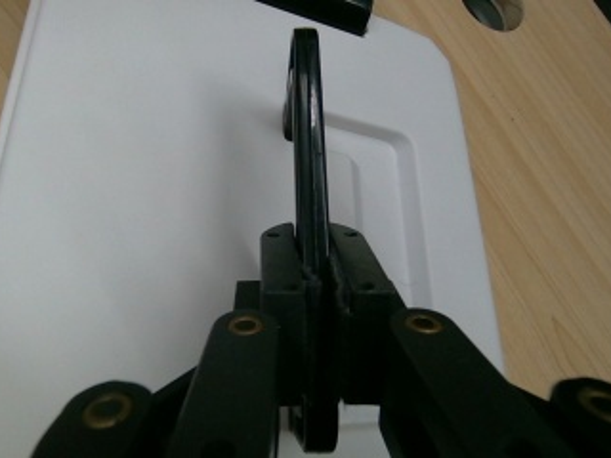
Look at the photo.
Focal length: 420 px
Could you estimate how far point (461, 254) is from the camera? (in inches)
Around 7.9 inches.
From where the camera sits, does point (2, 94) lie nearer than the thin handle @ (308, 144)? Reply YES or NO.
NO
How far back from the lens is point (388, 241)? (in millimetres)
Looks like 193 millimetres.
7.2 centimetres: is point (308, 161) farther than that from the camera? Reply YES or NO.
YES
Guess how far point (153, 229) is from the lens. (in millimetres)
Roughly 153 millimetres.
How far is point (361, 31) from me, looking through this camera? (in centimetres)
Depth: 21.3 centimetres.
